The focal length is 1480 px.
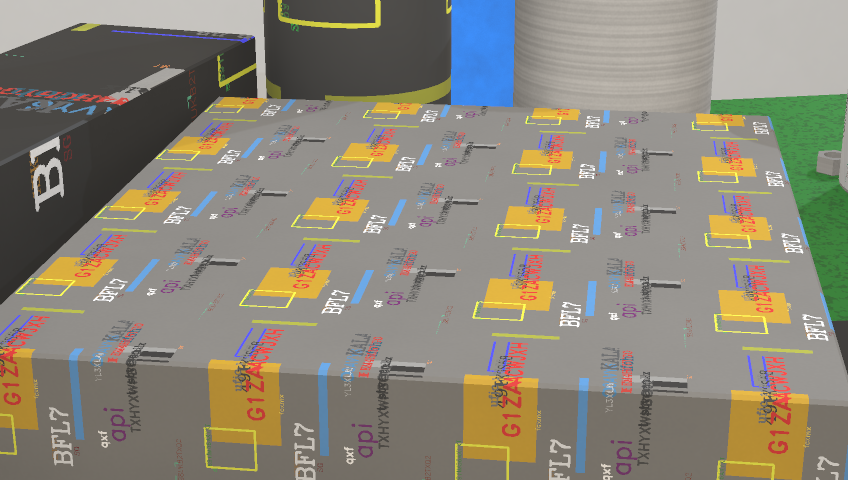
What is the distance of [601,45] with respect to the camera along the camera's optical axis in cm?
52.0

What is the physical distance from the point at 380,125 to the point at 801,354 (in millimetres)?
195

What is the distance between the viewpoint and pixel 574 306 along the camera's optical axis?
329mm

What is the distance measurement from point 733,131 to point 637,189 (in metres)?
0.069

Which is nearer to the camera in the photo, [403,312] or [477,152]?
[403,312]

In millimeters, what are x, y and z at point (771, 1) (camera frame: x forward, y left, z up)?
(3062, -719, 494)

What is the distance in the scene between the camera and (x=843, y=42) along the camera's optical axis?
10.270 feet

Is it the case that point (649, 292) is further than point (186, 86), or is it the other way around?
point (186, 86)

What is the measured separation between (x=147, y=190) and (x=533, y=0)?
185 mm

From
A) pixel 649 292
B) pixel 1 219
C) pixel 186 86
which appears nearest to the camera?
pixel 649 292

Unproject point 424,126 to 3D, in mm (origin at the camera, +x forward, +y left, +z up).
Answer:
(466, 0, 36)

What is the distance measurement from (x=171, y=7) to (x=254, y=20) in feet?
0.521

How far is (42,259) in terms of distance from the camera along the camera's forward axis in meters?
0.409

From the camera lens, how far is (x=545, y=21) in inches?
20.80

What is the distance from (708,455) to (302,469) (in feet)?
0.271

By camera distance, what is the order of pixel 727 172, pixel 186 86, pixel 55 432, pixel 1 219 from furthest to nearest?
pixel 186 86 → pixel 727 172 → pixel 1 219 → pixel 55 432

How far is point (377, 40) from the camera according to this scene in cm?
49.9

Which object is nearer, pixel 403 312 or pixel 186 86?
pixel 403 312

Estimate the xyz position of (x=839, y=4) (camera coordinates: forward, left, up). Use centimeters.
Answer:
(309.8, -87.0, 49.3)

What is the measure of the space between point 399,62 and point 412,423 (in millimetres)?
228

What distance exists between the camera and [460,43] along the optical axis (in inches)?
73.07

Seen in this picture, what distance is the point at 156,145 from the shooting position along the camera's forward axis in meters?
0.466

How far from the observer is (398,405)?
298 mm
